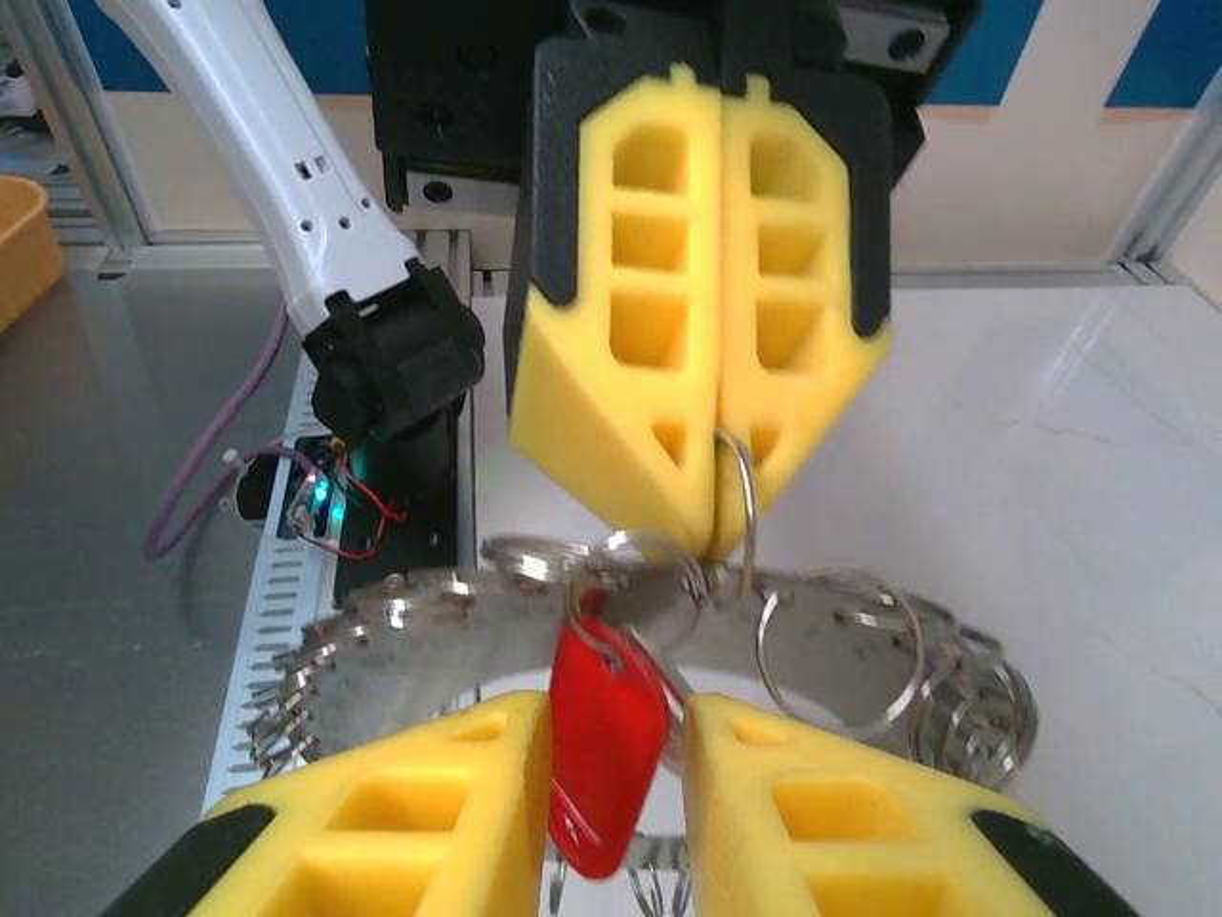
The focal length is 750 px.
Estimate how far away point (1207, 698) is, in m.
0.426
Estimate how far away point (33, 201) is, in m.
0.582
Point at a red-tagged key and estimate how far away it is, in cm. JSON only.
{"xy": [608, 707], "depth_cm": 10.3}
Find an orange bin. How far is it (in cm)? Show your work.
Position in the image: (31, 256)
Opposite edges: (32, 182), (32, 304)
Span in pixels = 304 − 182 = 122 px
True span ≈ 9.7 cm
Depth = focal length × true span / span in pixels = 750 × 9.7 / 122 = 59.6 cm
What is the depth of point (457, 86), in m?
0.122
